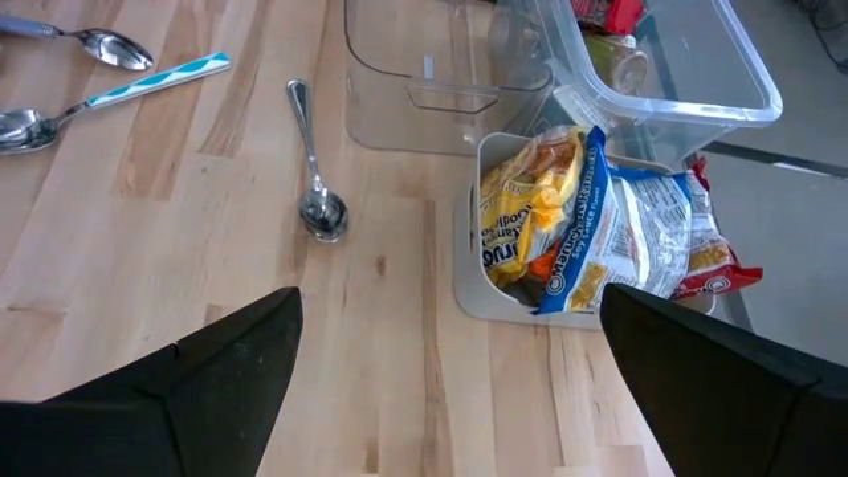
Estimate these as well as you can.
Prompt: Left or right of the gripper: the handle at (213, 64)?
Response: left

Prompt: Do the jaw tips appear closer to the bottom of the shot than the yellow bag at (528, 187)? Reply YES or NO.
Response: YES

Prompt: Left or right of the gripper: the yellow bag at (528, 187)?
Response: right

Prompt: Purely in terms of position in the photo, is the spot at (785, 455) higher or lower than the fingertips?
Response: lower

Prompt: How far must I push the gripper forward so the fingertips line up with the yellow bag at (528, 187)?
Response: about 206 millimeters

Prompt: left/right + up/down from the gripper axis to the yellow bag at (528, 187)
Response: right 65 millimeters; down 20 millimeters

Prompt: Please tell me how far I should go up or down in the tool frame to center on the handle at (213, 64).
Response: up 65 millimeters

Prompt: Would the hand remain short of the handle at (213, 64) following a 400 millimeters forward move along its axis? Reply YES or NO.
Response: NO

